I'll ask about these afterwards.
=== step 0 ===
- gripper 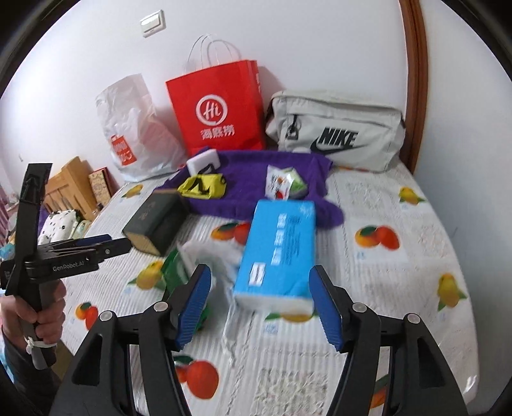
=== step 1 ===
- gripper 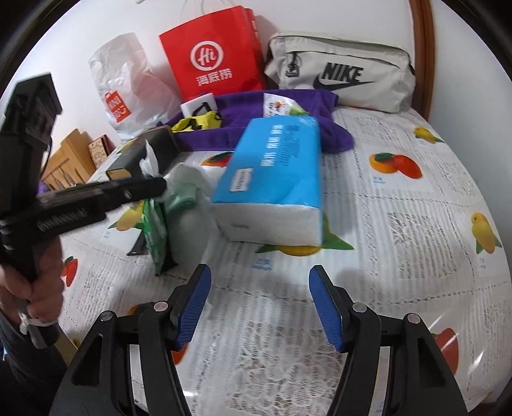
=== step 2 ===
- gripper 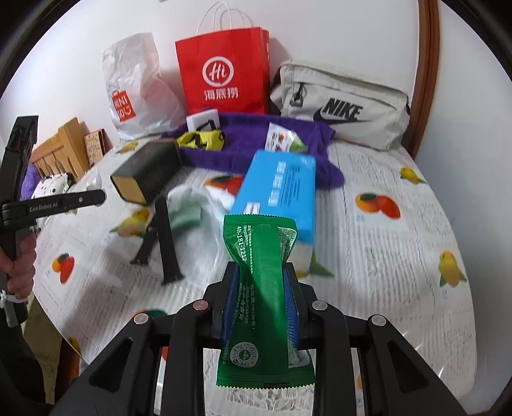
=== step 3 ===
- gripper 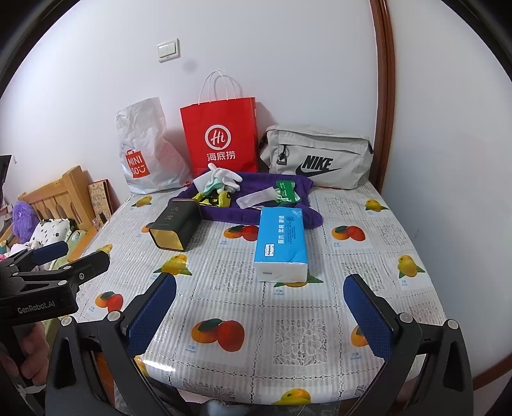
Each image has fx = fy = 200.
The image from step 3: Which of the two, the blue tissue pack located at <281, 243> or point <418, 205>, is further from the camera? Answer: point <418, 205>
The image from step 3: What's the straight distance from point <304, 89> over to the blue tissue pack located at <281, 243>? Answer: about 0.575 meters
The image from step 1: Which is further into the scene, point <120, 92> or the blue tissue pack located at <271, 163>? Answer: point <120, 92>
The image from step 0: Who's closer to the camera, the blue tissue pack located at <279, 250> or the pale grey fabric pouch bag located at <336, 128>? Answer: the blue tissue pack
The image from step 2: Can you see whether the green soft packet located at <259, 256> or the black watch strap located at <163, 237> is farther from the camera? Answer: the black watch strap
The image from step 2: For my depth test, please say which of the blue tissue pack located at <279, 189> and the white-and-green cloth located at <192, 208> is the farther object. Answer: the white-and-green cloth
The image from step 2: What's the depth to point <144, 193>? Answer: about 0.273 meters
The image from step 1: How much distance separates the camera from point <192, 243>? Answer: about 0.198 meters
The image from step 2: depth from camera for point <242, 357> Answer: about 0.082 meters
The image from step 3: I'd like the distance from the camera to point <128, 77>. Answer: about 0.516 meters
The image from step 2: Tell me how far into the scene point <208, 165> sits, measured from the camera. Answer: about 0.342 meters
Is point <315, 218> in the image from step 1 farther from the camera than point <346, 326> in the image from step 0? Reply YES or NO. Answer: YES
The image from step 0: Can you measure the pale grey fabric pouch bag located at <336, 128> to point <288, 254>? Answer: about 0.334 meters
